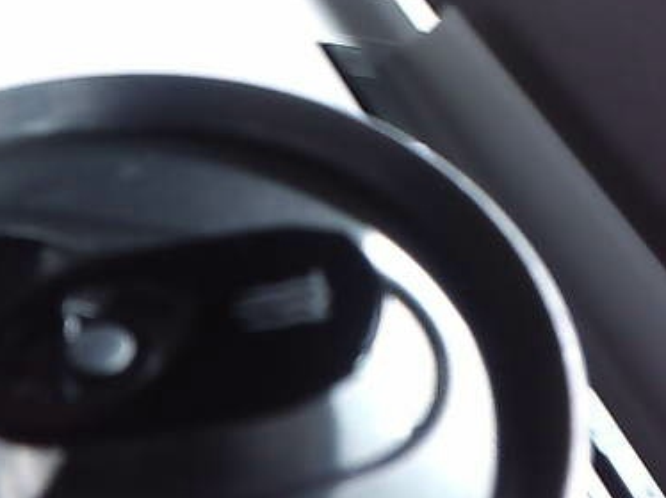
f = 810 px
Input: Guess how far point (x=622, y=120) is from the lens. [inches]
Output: ~20.1 inches.
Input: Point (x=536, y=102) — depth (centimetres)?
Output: ~55.1 centimetres.
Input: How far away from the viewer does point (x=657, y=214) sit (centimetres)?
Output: ~50.2 centimetres.
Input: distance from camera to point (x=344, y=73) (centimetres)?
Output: ~53.1 centimetres.
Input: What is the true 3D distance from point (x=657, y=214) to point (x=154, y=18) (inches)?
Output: ~12.5 inches.
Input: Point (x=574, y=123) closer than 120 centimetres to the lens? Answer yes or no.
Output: Yes.
